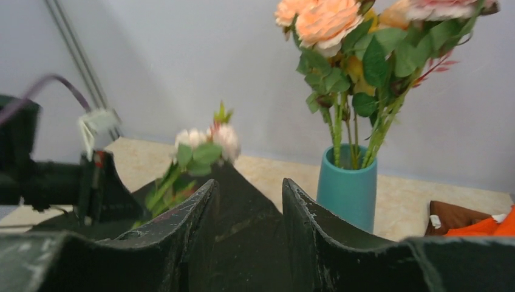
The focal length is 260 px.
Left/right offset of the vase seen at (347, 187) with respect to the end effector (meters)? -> My estimate is 0.121 meters to the right.
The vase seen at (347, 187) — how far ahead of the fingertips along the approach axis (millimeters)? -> 100 millimeters or so.
